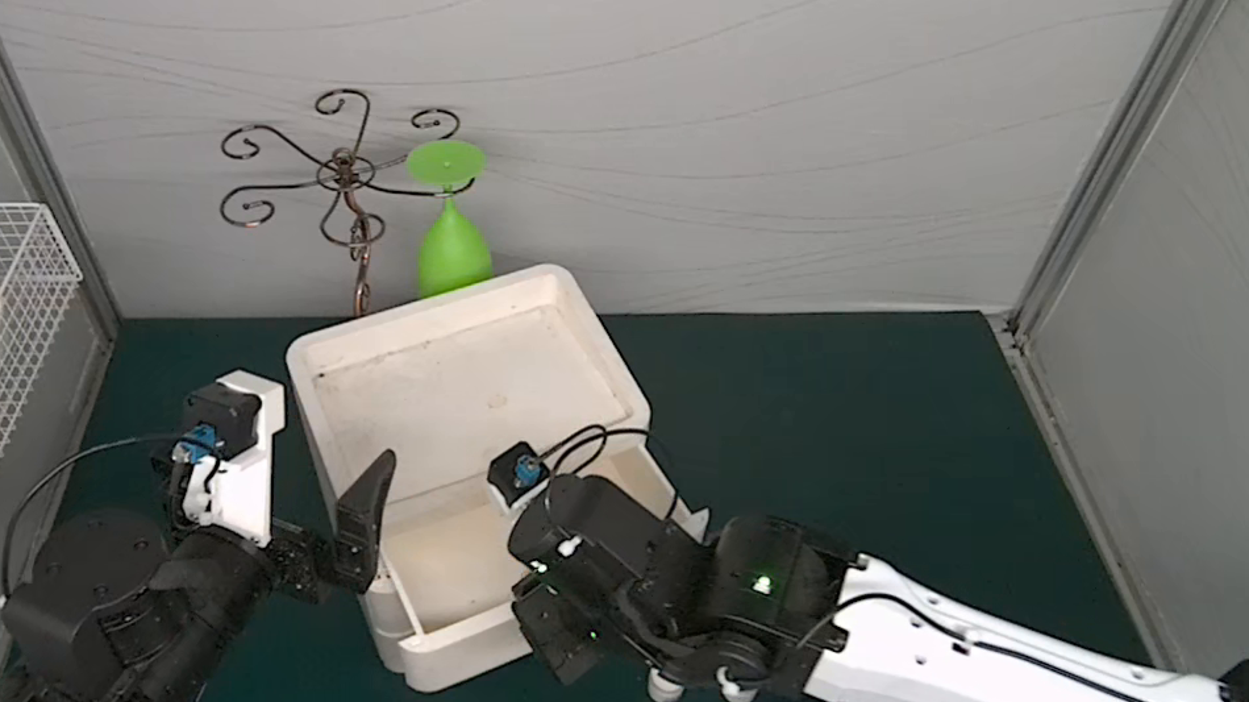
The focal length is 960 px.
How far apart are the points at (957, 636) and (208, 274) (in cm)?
100.5
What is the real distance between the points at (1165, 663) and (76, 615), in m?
1.05
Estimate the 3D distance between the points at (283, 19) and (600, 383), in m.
0.49
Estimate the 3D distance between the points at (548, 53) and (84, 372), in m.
0.70
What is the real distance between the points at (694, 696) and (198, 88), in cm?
79.4
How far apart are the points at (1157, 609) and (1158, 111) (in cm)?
53.1
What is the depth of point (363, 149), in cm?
95.9
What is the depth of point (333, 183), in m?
0.92
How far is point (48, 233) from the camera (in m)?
0.78
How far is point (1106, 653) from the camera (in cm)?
45.6
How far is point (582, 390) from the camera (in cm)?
85.1
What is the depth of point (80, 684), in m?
0.44
